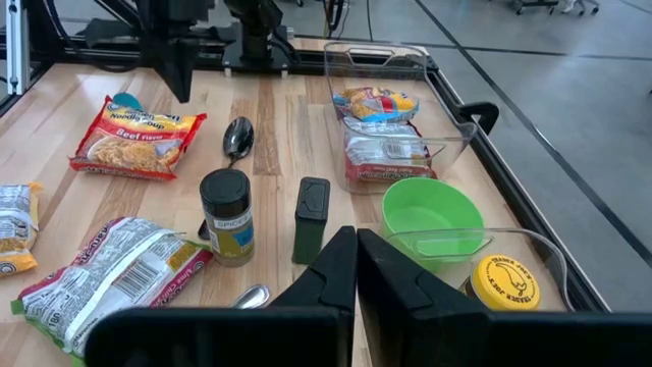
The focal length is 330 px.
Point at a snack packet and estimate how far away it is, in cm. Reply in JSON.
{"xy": [134, 143], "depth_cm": 43.5}
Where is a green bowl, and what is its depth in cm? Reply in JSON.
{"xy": [426, 207], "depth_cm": 43.8}
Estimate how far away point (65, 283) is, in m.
0.284
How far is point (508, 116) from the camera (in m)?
2.436
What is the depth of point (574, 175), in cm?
201.7
